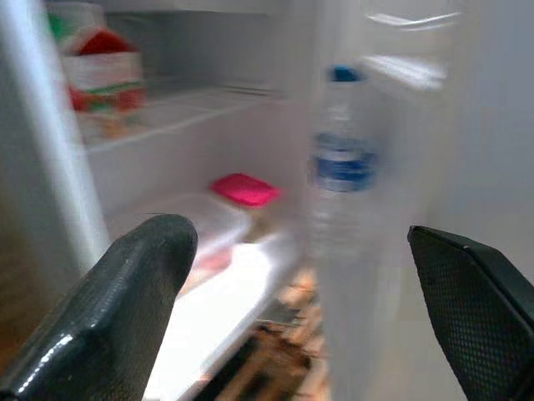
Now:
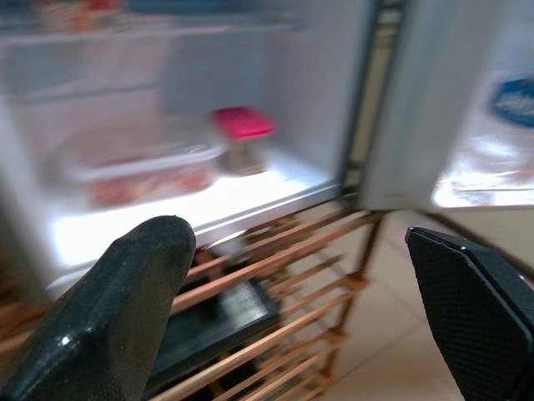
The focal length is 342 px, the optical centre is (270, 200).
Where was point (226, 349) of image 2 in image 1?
out of view
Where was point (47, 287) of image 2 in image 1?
out of view
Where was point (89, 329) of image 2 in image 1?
on the gripper
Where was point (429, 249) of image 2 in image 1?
on the gripper
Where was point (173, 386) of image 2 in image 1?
out of view
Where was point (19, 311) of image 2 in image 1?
out of view
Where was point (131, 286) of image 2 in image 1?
on the gripper
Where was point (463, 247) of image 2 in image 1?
on the gripper
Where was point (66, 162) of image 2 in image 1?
hidden
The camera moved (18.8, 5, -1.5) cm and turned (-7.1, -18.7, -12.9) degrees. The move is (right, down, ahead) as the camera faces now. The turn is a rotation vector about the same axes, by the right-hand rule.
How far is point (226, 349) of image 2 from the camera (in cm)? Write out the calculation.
Same point in image 1: out of view, so can't triangulate
Depth by eye ≈ 50.5 cm
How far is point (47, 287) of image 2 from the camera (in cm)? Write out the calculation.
Same point in image 1: out of view, so can't triangulate
Depth by eye ≈ 32.1 cm
